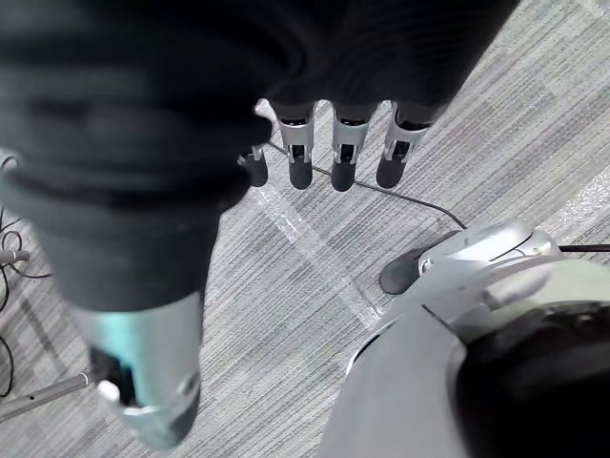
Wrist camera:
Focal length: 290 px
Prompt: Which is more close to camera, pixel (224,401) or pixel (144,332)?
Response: pixel (144,332)

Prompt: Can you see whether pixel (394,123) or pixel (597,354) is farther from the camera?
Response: Pixel (394,123) lies farther out.

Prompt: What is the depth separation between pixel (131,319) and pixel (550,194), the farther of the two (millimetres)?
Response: By about 442 millimetres.

